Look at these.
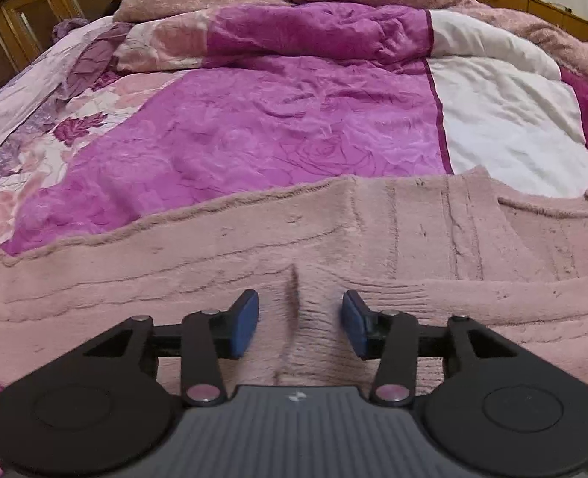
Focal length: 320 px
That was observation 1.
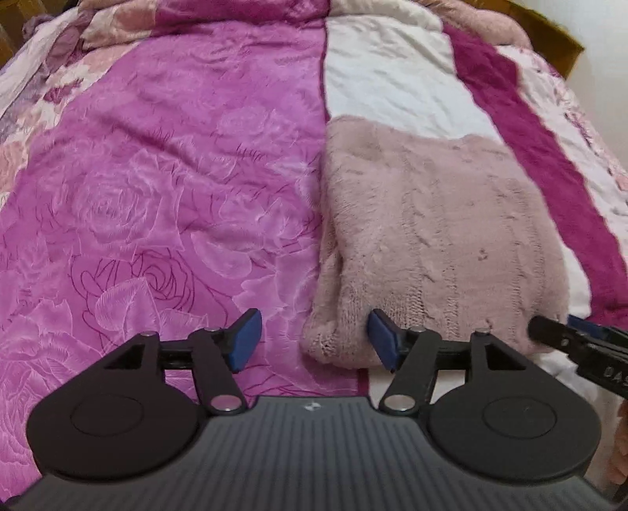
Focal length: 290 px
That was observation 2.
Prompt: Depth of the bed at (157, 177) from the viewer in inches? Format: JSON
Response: {"value_in": 9.6}

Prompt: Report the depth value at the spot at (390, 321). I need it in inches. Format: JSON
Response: {"value_in": 5.0}

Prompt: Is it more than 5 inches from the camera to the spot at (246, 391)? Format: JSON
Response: {"value": true}

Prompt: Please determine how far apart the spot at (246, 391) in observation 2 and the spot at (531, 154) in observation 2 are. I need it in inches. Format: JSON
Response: {"value_in": 20.0}

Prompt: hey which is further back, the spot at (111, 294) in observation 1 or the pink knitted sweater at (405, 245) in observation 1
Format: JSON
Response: {"value": "pink knitted sweater at (405, 245) in observation 1"}

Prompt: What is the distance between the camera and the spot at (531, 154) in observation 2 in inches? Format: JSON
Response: {"value_in": 14.4}

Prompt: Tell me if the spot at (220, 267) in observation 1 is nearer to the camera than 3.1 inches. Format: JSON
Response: {"value": false}

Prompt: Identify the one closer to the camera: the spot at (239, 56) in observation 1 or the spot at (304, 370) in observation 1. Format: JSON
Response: {"value": "spot at (304, 370) in observation 1"}

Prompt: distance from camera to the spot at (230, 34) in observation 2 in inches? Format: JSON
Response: {"value_in": 18.0}

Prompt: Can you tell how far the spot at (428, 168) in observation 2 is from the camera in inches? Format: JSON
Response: {"value_in": 9.3}

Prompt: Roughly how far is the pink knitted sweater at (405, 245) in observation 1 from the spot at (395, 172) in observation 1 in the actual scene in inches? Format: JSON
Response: {"value_in": 3.9}

